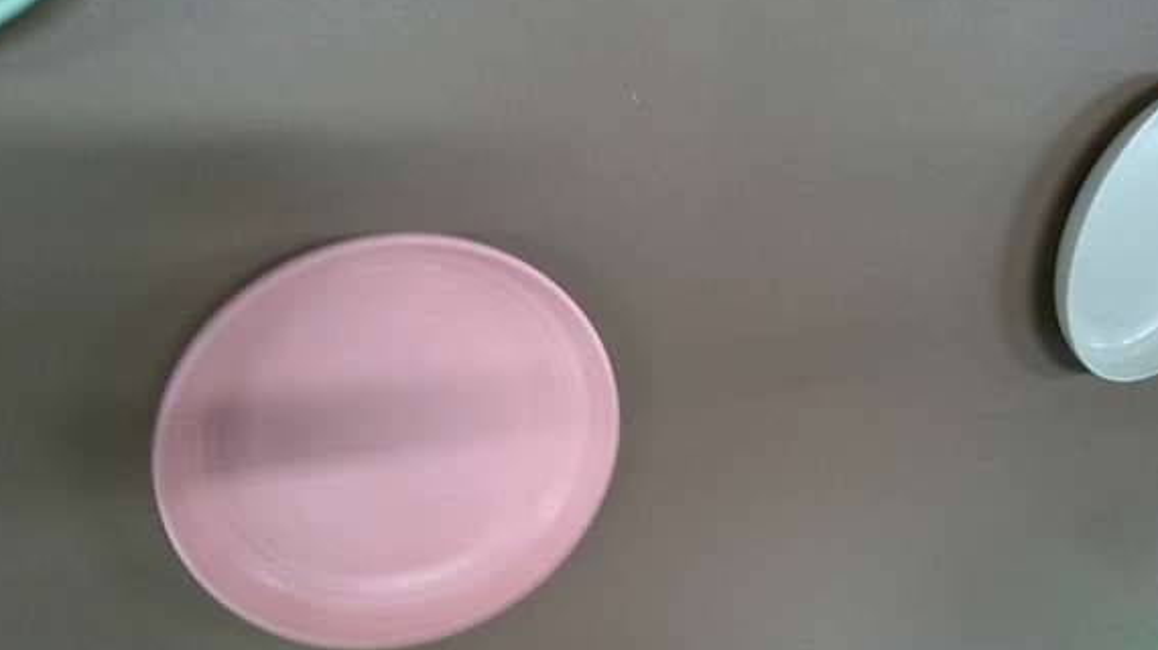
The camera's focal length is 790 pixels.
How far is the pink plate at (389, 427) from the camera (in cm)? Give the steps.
True size ≈ 19.6 cm
Edges: (155, 480), (616, 403)
Size in the image = √((616 - 155)² + (480 - 403)²) = 467 px
Depth = focal length · true size / size in the image = 790 · 19.6 / 467 = 33.2 cm
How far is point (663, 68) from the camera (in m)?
0.344
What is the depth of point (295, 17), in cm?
28.3
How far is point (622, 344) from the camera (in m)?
0.391
